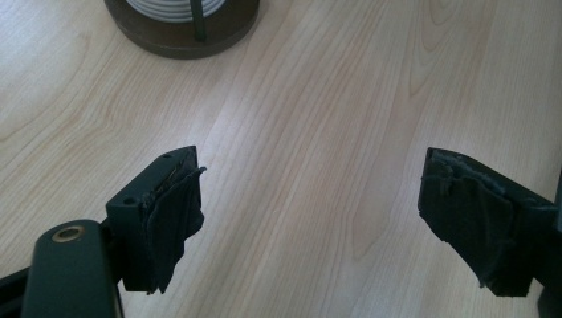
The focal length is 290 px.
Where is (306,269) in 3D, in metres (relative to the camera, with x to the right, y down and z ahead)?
(0.015, 0.065, 0.170)

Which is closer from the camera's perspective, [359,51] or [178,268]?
[178,268]

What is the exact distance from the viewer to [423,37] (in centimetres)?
23.4

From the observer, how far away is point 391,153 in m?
0.200

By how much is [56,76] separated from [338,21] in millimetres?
202

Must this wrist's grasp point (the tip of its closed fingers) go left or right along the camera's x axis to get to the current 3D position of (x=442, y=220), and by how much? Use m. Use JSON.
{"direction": "right", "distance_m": 0.036}

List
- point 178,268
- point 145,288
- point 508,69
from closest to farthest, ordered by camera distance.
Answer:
point 145,288 → point 178,268 → point 508,69

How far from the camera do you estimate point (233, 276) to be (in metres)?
0.163

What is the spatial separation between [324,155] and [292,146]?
2.2 cm

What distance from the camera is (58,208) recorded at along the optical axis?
0.526 feet

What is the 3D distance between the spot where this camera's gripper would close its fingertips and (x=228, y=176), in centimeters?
8.0

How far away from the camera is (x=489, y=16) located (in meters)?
0.251

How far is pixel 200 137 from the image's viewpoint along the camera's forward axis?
0.184 metres

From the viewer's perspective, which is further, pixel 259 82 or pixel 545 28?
pixel 545 28

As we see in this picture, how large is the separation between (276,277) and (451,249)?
116mm

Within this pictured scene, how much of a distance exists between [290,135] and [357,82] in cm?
6.7

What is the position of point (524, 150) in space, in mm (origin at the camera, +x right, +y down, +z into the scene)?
(184, -7, 216)

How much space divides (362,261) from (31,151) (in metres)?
0.207

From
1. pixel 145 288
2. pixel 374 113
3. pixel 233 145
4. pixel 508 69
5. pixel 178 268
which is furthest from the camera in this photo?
pixel 508 69

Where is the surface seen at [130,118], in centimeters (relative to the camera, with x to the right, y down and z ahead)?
(-9.5, -2.6, 18.1)

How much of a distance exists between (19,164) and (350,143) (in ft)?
0.660

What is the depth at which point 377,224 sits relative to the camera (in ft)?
0.603

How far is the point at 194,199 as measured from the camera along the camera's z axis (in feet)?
0.279

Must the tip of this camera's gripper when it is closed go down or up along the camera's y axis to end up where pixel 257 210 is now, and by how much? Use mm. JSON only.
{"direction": "down", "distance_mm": 29}

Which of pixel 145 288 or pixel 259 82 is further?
pixel 259 82

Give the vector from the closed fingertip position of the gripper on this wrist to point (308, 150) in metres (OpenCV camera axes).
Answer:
(0.008, -0.008, 0.080)

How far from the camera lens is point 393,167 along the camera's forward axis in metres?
0.197
